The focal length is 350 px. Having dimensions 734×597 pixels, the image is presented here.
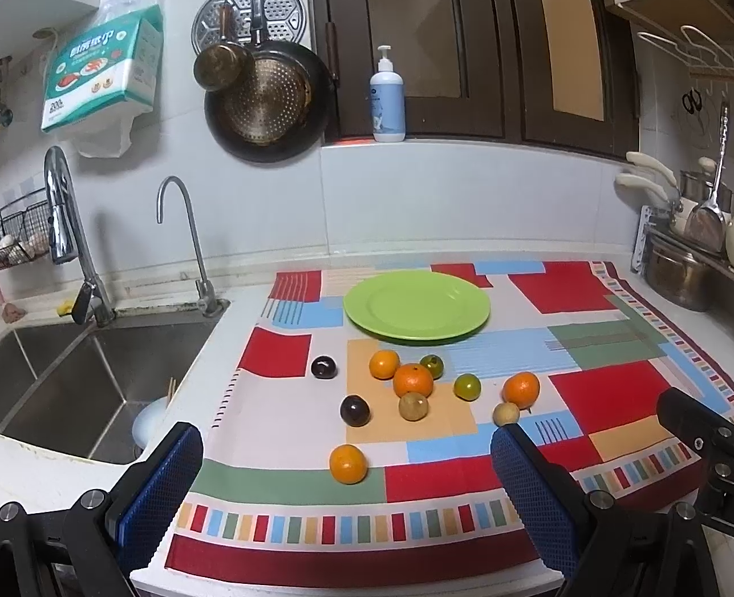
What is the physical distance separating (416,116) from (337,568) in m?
0.694

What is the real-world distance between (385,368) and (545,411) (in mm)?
181

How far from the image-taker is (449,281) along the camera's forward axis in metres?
0.581

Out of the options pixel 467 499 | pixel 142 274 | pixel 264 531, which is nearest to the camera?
pixel 264 531

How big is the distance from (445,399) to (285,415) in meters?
0.166

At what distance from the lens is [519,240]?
0.657m

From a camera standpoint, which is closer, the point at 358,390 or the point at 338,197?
the point at 358,390

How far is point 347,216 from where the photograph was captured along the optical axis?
0.626 meters

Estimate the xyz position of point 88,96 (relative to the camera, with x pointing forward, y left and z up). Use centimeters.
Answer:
(37.3, 45.4, 35.6)

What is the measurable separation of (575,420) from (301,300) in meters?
0.443

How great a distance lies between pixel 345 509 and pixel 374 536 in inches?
1.32

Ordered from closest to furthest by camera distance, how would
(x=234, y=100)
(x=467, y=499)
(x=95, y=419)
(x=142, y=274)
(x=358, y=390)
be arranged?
(x=467, y=499)
(x=358, y=390)
(x=234, y=100)
(x=95, y=419)
(x=142, y=274)

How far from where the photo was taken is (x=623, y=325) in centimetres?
46.0

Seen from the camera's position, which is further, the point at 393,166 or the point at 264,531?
the point at 393,166

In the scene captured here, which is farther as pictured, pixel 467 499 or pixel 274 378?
pixel 274 378

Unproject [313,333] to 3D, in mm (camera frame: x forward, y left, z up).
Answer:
(483, 75, -48)

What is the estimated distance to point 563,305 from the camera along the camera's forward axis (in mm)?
525

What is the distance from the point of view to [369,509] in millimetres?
236

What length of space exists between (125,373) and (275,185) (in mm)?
499

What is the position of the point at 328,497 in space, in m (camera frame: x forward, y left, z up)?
(0.248, 0.029, -0.159)

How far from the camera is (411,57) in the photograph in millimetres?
571

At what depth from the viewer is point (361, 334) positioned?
474mm

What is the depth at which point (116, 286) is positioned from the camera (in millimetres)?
643
